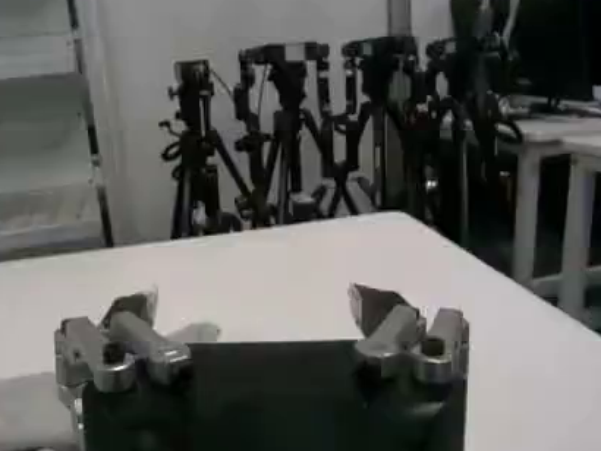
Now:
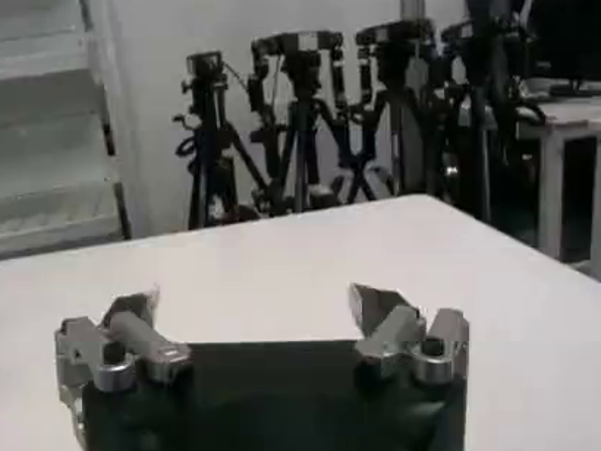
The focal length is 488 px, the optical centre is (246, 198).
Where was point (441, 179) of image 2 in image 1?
[422, 192]
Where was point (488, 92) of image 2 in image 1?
[469, 108]
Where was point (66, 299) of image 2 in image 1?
[45, 308]
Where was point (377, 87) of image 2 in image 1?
[361, 99]
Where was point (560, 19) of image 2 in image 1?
[540, 39]
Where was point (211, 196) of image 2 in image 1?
[195, 202]
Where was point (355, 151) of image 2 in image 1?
[338, 161]
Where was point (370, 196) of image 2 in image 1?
[351, 206]
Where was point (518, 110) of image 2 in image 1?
[496, 127]
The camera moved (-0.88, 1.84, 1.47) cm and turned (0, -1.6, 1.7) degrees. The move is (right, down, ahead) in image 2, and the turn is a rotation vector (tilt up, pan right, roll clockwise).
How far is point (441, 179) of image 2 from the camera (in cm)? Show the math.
Match in image 1: (422, 192)
Lens distortion: small
With the camera's turn undone = (422, 192) rotated by (0, 1.6, -1.7) degrees = (437, 186)
Shift in y = 186 − 179 = 7 px, too small to triangulate
Estimated depth ≈ 126.0 cm
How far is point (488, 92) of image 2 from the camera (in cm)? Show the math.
Match in image 1: (469, 108)
Lens distortion: small
With the camera's turn undone = (469, 108) rotated by (0, 1.6, -1.7) degrees = (483, 100)
Shift in y = 100 − 92 = 8 px, too small to triangulate
Estimated depth ≈ 138.0 cm
